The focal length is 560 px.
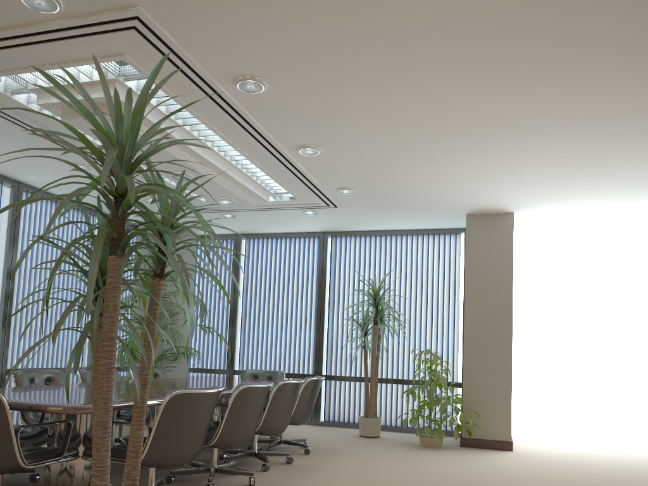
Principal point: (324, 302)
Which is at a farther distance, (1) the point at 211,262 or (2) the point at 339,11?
(2) the point at 339,11

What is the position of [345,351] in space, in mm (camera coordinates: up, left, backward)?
(-766, -330, -8694)

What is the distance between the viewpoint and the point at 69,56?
374 cm

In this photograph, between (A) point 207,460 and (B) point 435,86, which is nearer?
(B) point 435,86

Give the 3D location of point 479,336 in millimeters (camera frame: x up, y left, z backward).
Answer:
(-440, -2010, -7221)

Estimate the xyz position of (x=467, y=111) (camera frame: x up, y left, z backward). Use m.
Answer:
(1.48, -1.11, -4.33)

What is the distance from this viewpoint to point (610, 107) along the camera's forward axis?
4157 millimetres

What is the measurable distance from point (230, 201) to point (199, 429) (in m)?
3.32

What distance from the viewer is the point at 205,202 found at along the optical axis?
7.33 meters

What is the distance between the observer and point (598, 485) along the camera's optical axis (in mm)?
5216

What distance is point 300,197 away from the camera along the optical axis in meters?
6.96

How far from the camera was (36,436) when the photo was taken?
4432 millimetres

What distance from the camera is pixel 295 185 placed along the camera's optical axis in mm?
6437

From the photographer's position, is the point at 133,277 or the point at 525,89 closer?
the point at 525,89

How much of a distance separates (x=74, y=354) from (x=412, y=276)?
23.0ft

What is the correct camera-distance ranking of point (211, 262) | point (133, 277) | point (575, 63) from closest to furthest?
point (211, 262) < point (575, 63) < point (133, 277)

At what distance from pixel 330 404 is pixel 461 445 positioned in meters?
2.32

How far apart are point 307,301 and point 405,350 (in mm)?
1761

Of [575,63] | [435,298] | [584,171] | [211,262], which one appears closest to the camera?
[211,262]

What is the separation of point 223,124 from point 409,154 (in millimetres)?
1755

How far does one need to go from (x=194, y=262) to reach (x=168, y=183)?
299 cm

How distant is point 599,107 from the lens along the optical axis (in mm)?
4164

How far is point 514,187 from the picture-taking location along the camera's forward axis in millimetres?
6193
